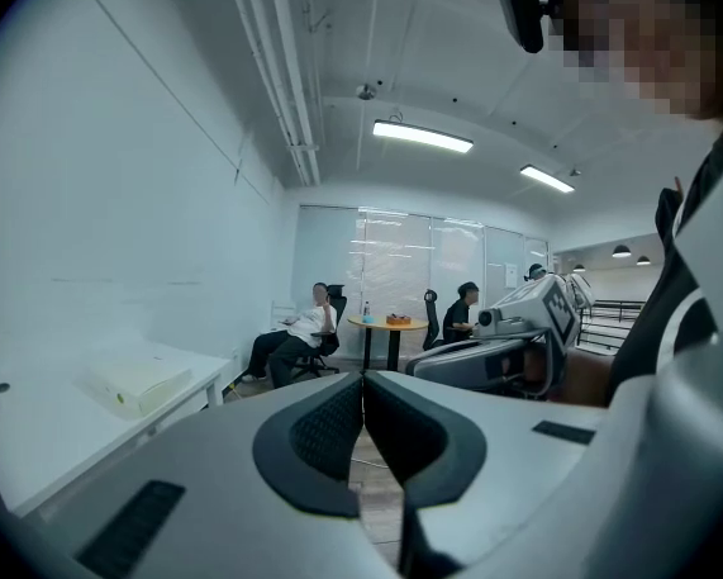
Please estimate how far point <450, 199> lies from point <467, 117>.
A) 5.85 m
B) 1.38 m
C) 2.84 m
D) 0.67 m
B
Estimate the true distance between point <265, 288> and point <374, 185>.
A) 2.32 m
B) 1.02 m
C) 1.54 m
D) 3.51 m
A
What is the distance between the camera and point <374, 185>?
A) 4.56 m
B) 1.81 m
C) 2.87 m
D) 1.14 m
C
If you measured straight from point <345, 210> to point <338, 288> with a ruler, what would you get?
A) 1.33 m
B) 0.49 m
C) 0.30 m
D) 0.81 m
A
For this image, determine the depth of point <265, 288>.
A) 2.47 m
B) 1.37 m
C) 0.76 m
D) 4.45 m
A
Compare the depth of point <345, 210> and point <338, 288>; which is closer to the camera?
A) point <345, 210>
B) point <338, 288>
B
From the camera, how far is point <428, 299>?
A) 1.44 m
B) 2.44 m
C) 4.11 m
B
quick q: point <467, 117> farther from cam than point <450, 199>?
A) No
B) Yes
A
